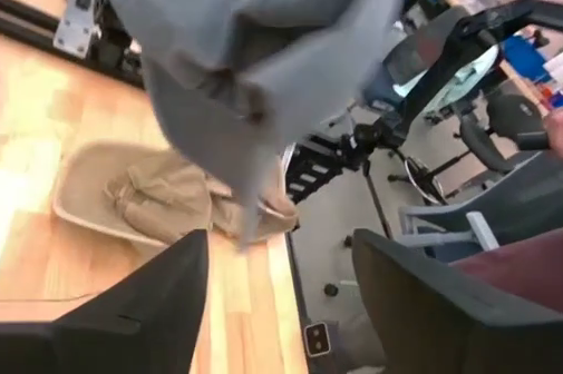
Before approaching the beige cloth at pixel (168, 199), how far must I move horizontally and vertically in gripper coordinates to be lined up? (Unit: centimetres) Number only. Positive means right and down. -11.9, 15.6
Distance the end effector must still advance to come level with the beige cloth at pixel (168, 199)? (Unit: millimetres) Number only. 388
